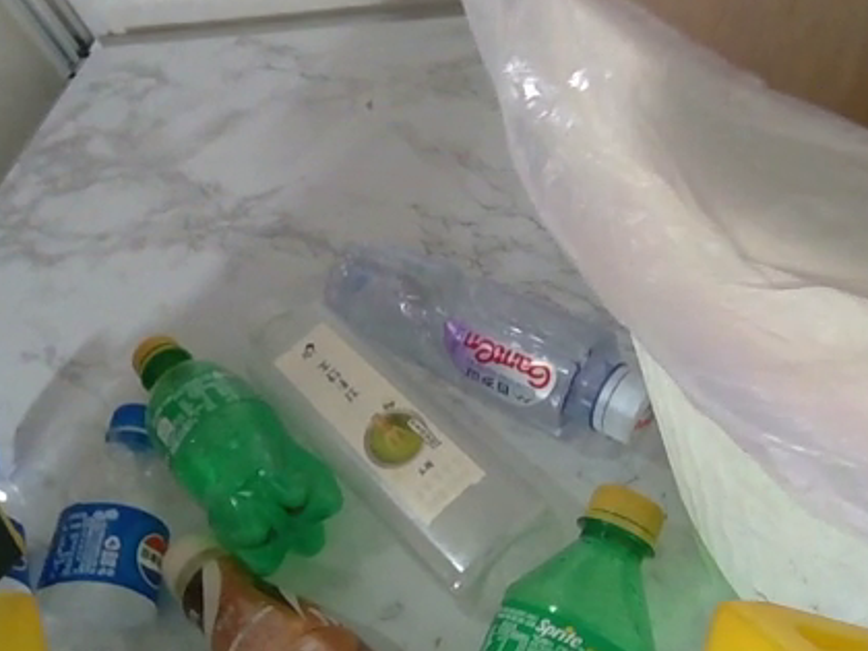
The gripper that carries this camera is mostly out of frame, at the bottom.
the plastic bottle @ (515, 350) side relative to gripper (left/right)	Right.
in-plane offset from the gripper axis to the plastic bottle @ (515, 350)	6.3 cm right and 9.3 cm down.
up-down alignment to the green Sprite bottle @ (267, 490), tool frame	15.3 cm down.
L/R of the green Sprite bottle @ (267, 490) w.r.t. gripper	Left.
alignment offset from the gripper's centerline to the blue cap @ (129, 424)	13.7 cm left and 16.4 cm down.
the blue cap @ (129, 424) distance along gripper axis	31.5 cm.
